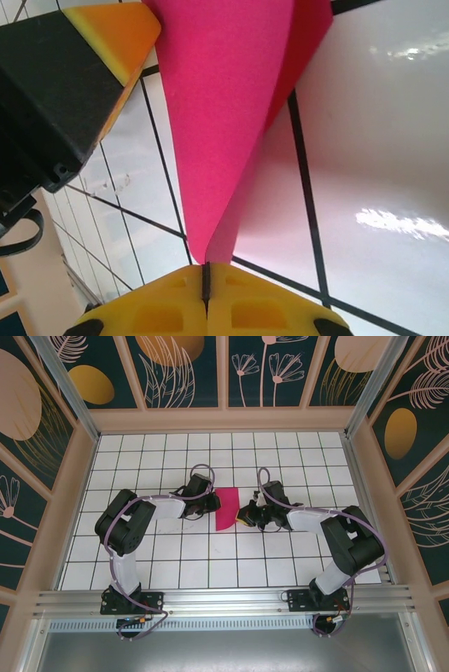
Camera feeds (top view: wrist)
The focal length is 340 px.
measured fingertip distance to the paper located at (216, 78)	0.076 m
